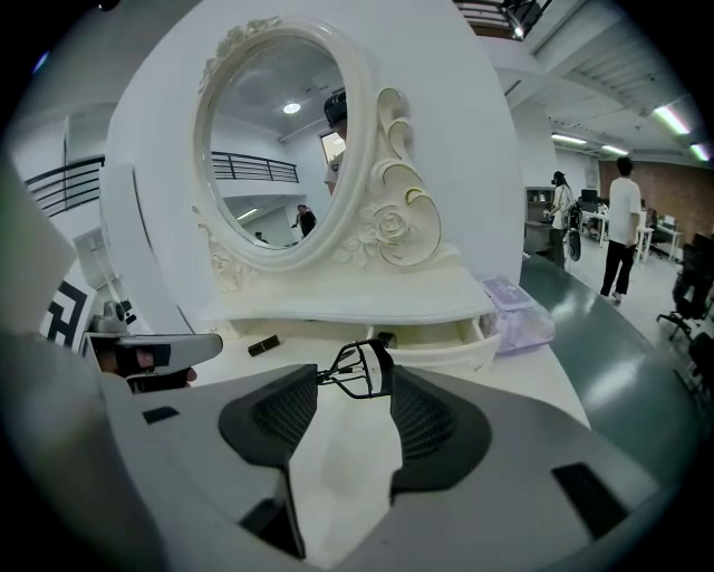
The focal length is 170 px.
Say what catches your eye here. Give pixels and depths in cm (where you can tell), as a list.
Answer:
- clear lilac box (515, 307)
- black wire eyelash curler (363, 370)
- open drawer (446, 350): 15.8 cm

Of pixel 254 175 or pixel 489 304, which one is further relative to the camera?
pixel 254 175

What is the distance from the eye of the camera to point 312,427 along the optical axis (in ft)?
0.580

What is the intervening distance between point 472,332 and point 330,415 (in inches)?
8.39

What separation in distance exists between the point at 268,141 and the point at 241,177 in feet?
4.511

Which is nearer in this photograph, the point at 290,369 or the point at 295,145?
the point at 290,369

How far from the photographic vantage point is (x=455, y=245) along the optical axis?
282 mm

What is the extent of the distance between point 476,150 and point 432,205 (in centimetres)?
14.2

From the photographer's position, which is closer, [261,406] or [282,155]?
[261,406]

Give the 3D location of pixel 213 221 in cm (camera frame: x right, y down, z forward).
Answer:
(-40.8, -18.0, 38.4)

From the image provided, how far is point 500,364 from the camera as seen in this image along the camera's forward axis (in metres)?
0.181

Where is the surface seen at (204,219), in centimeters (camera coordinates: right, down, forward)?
(-45.0, -19.3, 38.5)

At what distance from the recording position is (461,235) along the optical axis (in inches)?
10.87

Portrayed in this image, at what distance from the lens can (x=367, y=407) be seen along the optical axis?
191 mm

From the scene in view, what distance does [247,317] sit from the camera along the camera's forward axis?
1.094 ft

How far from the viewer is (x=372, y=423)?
16.9 centimetres

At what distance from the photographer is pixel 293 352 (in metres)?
0.323

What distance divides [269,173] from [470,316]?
19.465ft
